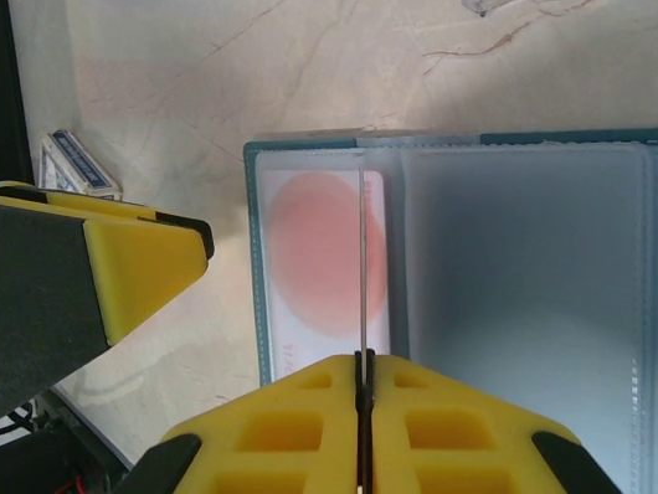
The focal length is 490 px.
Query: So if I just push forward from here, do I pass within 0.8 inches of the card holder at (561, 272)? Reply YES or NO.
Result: NO
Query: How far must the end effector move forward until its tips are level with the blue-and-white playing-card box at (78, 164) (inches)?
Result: 8.2 inches
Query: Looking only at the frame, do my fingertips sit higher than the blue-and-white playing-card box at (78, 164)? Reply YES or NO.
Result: NO
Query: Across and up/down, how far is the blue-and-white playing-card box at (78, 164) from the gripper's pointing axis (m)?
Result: 0.173 meters left, 0.041 meters down
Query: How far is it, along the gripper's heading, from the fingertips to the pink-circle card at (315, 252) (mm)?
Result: 69 millimeters
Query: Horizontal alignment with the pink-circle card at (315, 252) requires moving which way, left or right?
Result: left
